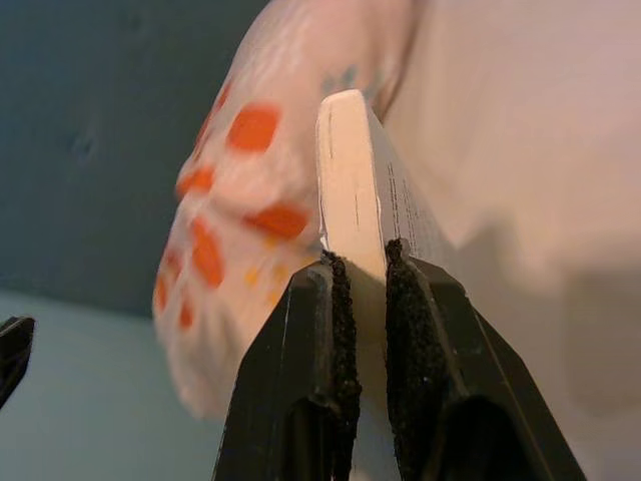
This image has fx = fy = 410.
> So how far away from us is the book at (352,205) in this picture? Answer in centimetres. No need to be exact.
10 centimetres
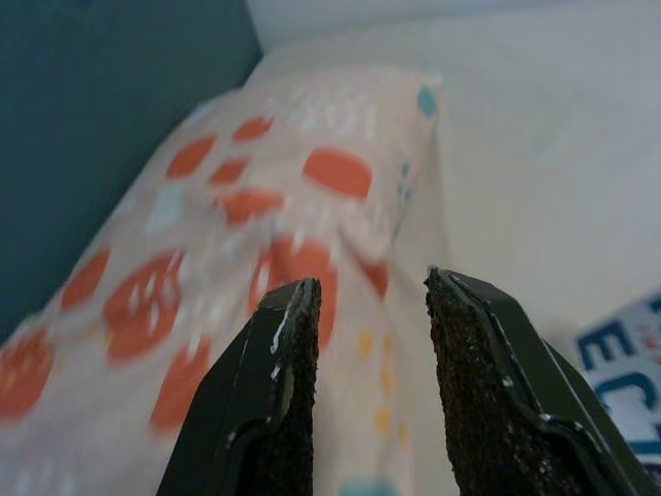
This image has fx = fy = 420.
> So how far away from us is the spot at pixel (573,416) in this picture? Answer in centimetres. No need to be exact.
6 centimetres
